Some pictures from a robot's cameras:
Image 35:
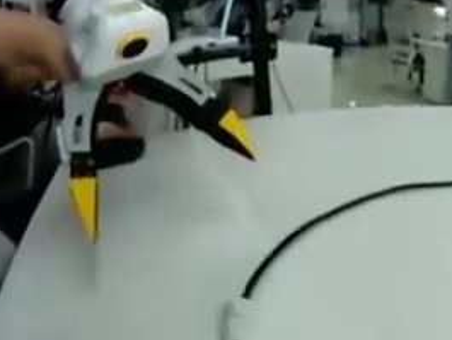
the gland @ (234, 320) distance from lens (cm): 22.0
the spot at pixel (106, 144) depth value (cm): 55.4
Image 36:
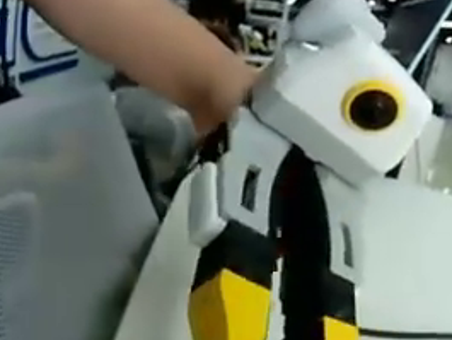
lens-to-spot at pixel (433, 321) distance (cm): 27.7
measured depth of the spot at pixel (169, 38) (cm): 27.8
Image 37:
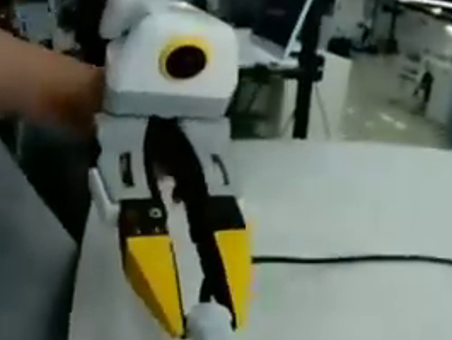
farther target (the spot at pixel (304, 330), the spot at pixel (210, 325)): spot at pixel (304, 330)
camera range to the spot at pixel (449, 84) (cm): 359.4
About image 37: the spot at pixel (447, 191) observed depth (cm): 55.7
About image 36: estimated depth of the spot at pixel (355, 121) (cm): 15.9
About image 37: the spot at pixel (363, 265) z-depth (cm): 36.7
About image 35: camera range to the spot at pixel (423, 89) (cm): 384.8
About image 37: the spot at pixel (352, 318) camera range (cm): 29.6
